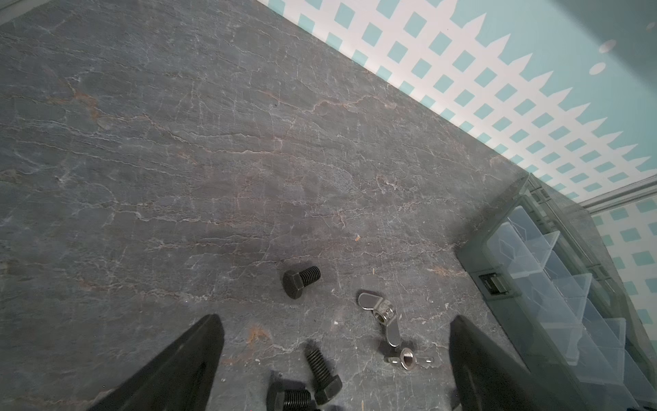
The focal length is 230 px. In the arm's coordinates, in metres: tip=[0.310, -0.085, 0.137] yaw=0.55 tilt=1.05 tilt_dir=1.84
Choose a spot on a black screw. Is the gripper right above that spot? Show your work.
Black screw: at (293, 397)
Going straight down, the gripper lands at: (265, 337)
Error right in the picture ≈ 0.023 m
Error up in the picture ≈ -0.037 m
Picture right, in the arm's axes = (cos(yaw), sin(yaw)) = (cos(0.55), sin(0.55)) = (0.853, 0.523)
Picture up, in the arm's axes = (-sin(yaw), cos(yaw)) = (-0.523, 0.853)
Move = error right × picture right + error up × picture up = 0.023 × (0.853, 0.523) + (-0.037) × (-0.523, 0.853) = (0.039, -0.020) m
Target = tip + move = (0.310, -0.085) + (0.039, -0.020) = (0.349, -0.105) m
Distance to move = √(0.039² + (-0.020)²) = 0.044 m
Lined up (within 0.02 m)? 0.044 ≥ 0.02, so no
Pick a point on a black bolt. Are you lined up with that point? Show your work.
Black bolt: at (295, 280)
Going straight down, the gripper lands at: (265, 337)
Error right in the picture ≈ 0.016 m
Error up in the picture ≈ 0.042 m
Picture right, in the arm's axes = (cos(yaw), sin(yaw)) = (cos(0.55), sin(0.55)) = (0.853, 0.523)
Picture up, in the arm's axes = (-sin(yaw), cos(yaw)) = (-0.523, 0.853)
Move = error right × picture right + error up × picture up = 0.016 × (0.853, 0.523) + 0.042 × (-0.523, 0.853) = (-0.008, 0.044) m
Target = tip + move = (0.310, -0.085) + (-0.008, 0.044) = (0.302, -0.041) m
Distance to move = √((-0.008)² + 0.044²) = 0.045 m
Lined up (within 0.02 m)? 0.045 ≥ 0.02, so no
